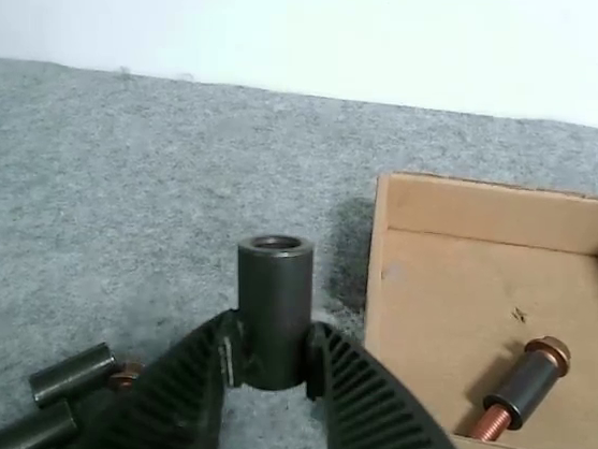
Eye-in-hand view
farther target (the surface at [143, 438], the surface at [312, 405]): the surface at [312, 405]
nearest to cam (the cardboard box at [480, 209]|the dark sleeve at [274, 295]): the dark sleeve
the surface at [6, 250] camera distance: 11.2 inches
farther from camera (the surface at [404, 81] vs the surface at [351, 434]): the surface at [404, 81]
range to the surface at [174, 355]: 4.0 inches
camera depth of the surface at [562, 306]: 10.4 inches
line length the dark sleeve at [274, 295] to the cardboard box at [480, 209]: 8.2 inches
